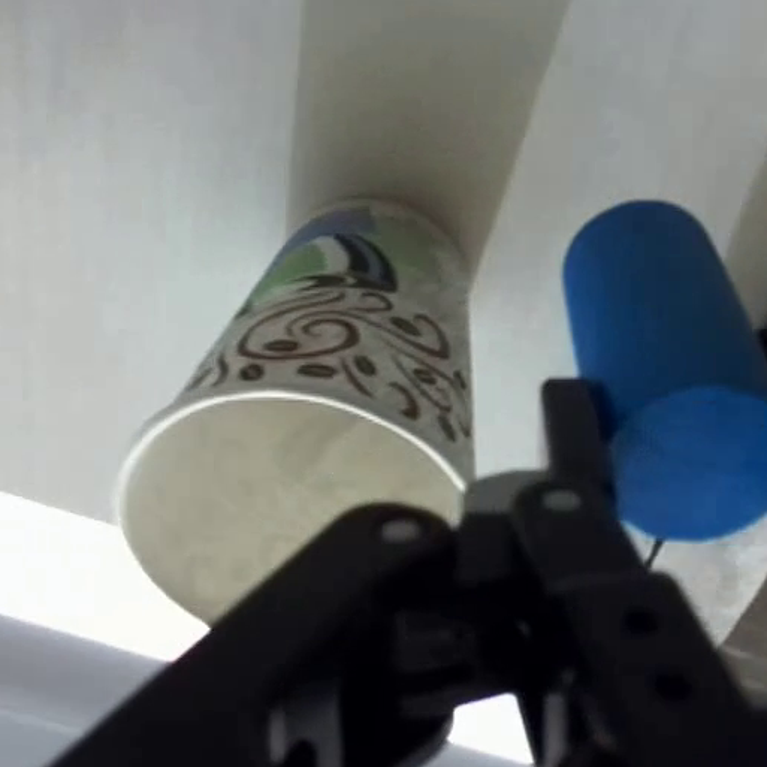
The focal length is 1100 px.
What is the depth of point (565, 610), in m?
0.099
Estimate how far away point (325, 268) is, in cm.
28.8
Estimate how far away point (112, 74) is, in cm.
31.5
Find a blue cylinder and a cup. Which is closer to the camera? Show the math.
Blue cylinder: at (673, 365), depth ~ 15.5 cm
Cup: at (314, 425), depth ~ 25.6 cm
Depths: 15.5 < 25.6
Answer: blue cylinder
